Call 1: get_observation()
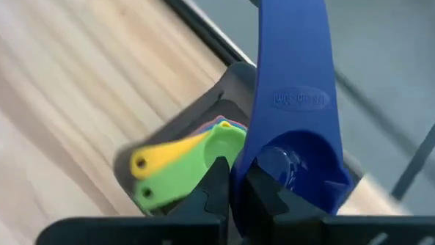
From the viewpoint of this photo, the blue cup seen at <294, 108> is 9.4 centimeters away.
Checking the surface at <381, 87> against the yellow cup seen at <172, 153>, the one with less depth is the yellow cup seen at <172, 153>.
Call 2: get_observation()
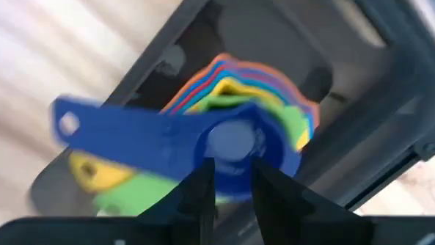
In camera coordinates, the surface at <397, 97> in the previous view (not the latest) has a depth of 155.5 centimeters.
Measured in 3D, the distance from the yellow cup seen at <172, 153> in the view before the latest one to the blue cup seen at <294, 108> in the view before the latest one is 17.2 centimeters.
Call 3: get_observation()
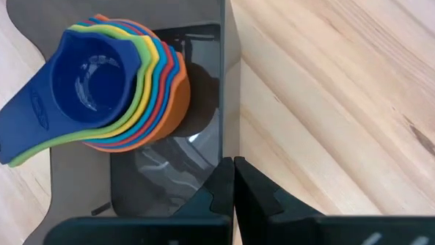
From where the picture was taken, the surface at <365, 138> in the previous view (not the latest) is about 20.2 centimeters away.
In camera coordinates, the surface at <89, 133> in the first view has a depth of 29.4 centimeters.
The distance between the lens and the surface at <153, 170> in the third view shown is 20.9 centimeters.
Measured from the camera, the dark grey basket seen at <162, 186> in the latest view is 20.7 centimeters away.
